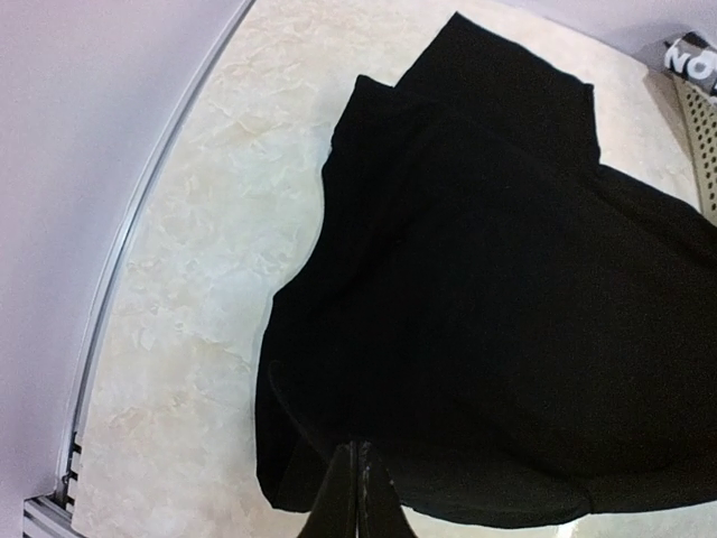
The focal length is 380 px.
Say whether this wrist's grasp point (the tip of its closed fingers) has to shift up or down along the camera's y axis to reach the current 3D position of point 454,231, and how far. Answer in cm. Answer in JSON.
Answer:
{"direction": "up", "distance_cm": 7.8}

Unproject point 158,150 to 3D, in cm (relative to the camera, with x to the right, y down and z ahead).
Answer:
(-19.2, -10.9, 32.6)

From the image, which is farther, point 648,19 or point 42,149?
point 648,19

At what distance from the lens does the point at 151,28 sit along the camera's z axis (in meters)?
0.286

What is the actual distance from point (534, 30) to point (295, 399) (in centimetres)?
49.8

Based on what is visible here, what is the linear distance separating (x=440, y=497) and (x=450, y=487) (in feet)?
0.036

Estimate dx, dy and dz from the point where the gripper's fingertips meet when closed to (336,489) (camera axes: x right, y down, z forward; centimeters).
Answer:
(-0.4, -0.6, -2.3)

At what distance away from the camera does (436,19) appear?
383 millimetres

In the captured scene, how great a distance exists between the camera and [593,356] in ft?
0.919

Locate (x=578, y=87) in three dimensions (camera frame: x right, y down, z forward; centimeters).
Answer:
(25.8, -20.3, 35.8)

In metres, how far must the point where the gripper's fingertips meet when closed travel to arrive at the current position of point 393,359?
0.188

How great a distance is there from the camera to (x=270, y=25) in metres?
0.373

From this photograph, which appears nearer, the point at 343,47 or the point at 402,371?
the point at 402,371

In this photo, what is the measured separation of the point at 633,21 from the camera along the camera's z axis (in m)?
0.357

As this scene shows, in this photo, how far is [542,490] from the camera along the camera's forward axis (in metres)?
0.246

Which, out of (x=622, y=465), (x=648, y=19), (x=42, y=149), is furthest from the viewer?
(x=648, y=19)

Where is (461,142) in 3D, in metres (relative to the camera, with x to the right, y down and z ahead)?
(0.091, -0.104, 0.309)

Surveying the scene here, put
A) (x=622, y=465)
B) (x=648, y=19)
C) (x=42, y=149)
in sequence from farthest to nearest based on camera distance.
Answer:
1. (x=648, y=19)
2. (x=622, y=465)
3. (x=42, y=149)

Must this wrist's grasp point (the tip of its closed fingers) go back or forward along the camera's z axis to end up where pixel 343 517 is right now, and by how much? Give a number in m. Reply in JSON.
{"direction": "back", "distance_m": 0.032}

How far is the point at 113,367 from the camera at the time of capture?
269mm

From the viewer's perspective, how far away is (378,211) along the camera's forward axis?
0.302 metres

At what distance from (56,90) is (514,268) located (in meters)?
0.392

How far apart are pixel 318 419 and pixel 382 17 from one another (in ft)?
1.381

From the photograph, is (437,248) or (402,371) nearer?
(402,371)

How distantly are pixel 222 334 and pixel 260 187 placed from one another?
12.7 cm

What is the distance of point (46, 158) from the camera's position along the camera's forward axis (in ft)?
0.704

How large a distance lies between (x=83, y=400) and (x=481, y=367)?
1.112ft
